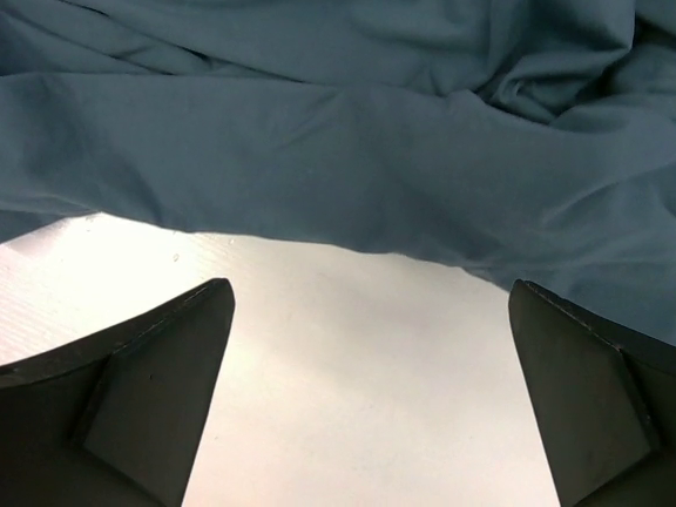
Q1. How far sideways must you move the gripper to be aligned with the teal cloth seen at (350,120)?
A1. 11 mm left

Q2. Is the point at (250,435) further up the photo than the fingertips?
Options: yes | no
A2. no

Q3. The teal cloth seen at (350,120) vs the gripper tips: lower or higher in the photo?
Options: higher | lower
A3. higher

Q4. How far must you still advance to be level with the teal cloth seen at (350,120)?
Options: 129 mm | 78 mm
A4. 129 mm

